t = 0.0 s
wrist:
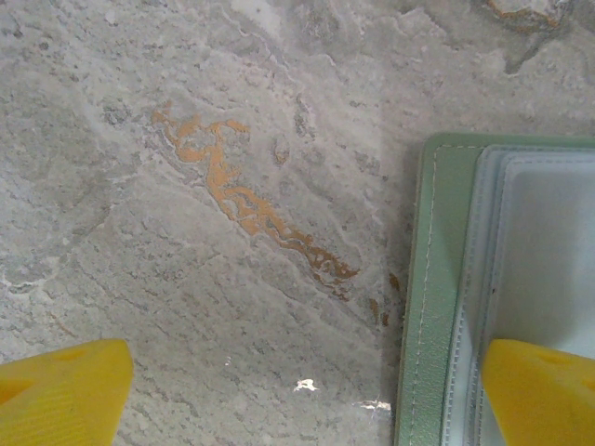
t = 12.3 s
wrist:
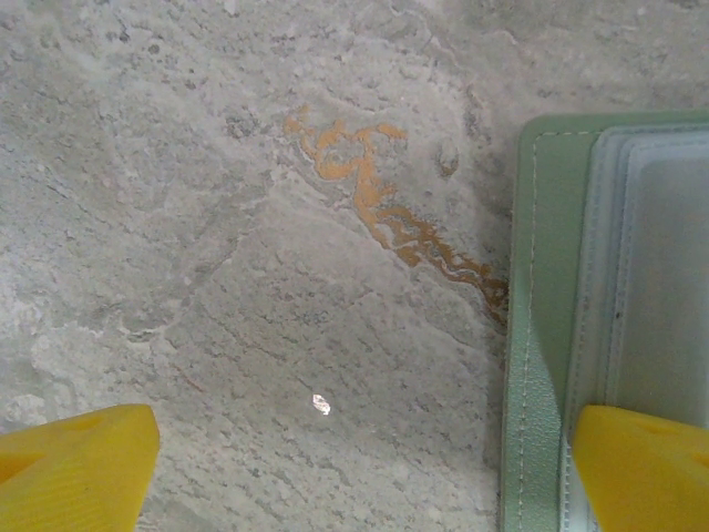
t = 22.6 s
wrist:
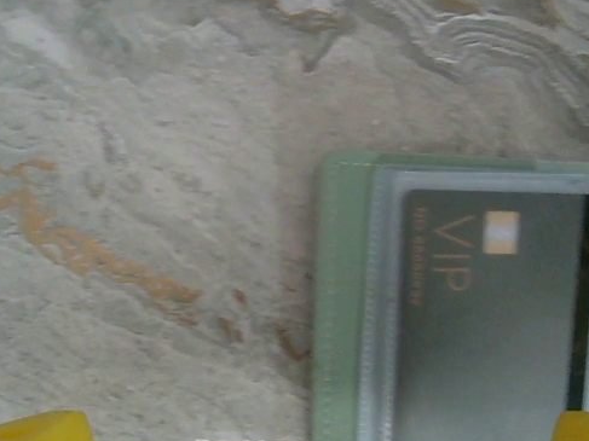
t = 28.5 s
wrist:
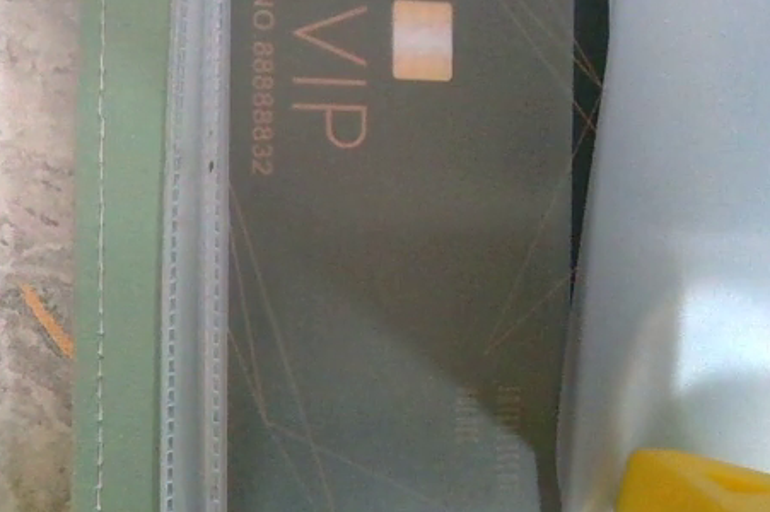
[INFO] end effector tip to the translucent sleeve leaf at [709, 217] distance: 2.7 inches
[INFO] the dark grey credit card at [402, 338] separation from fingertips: 1.0 inches
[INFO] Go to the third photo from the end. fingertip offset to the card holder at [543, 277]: right: 1.4 inches, up: 1.2 inches, forward: 0.4 inches
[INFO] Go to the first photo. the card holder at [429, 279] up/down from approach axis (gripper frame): up: 0.7 inches
